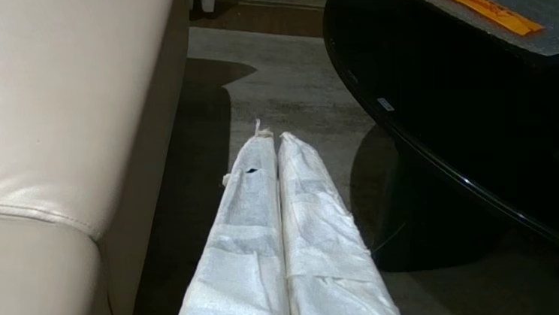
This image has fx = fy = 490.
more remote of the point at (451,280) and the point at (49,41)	the point at (451,280)
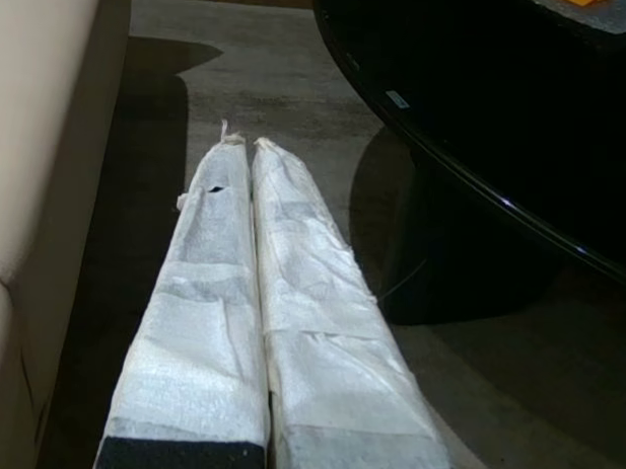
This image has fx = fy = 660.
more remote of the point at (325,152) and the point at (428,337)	the point at (325,152)
